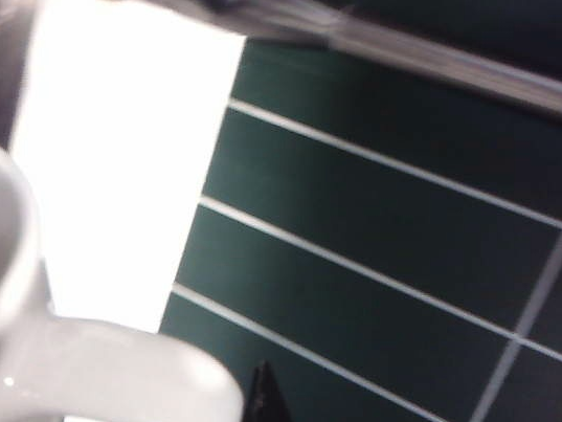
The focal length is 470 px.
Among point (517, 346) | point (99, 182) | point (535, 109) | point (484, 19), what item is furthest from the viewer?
point (99, 182)

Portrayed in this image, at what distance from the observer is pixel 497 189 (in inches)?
11.67

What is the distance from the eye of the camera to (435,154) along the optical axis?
305 millimetres

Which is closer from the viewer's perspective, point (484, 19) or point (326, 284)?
point (484, 19)

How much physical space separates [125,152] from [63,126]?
66mm

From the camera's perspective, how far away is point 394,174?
0.315 m

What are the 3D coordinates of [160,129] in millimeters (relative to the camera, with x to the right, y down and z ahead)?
(-89, -61, 352)

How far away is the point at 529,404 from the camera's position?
0.316 m

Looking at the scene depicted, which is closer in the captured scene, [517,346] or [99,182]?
[517,346]

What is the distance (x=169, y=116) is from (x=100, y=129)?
0.166 ft

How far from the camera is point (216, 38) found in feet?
1.075

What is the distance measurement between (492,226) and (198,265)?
0.702 ft

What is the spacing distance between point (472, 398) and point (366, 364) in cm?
7.2

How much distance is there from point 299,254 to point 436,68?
0.170 meters

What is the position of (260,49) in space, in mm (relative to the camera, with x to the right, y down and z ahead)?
(-15, -113, 331)

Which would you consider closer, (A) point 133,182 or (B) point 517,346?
(B) point 517,346

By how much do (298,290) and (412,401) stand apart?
0.357 feet

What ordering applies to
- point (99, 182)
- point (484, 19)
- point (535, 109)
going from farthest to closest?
point (99, 182) → point (484, 19) → point (535, 109)

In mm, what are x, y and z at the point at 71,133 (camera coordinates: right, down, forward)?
(-129, -48, 295)

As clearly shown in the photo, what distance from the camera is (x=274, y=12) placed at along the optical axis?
23.6cm

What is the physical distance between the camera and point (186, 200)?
1.175ft

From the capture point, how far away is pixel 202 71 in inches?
13.17

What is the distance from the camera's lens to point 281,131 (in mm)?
336
